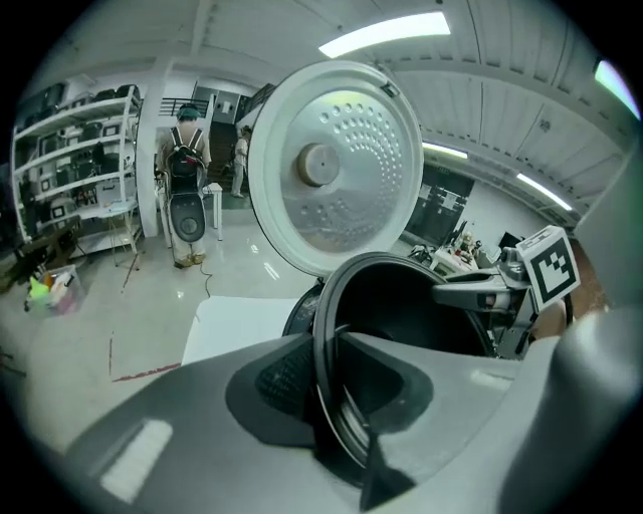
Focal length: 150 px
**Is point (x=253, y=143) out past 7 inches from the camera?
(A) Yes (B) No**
(B)

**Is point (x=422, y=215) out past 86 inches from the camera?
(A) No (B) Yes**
(B)

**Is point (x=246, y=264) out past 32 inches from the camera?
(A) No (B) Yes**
(B)

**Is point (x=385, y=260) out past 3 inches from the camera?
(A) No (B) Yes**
(B)

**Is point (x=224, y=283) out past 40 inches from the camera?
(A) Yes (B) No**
(A)

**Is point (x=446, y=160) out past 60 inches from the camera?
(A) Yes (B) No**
(A)

